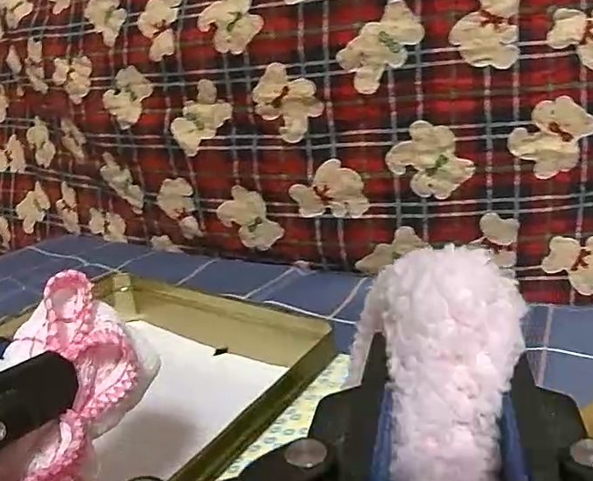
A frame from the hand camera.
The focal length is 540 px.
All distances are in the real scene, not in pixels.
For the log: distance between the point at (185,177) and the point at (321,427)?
52.1 cm
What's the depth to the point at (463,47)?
41.9 cm
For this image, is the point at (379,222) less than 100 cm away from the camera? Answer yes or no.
Yes
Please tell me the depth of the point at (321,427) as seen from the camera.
9.1 cm
